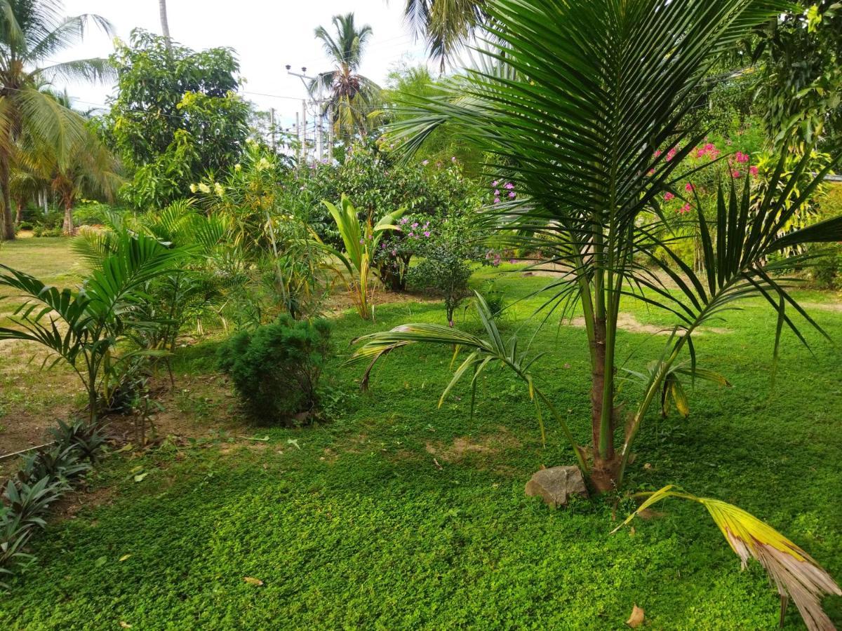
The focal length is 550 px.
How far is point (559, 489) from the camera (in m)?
2.623
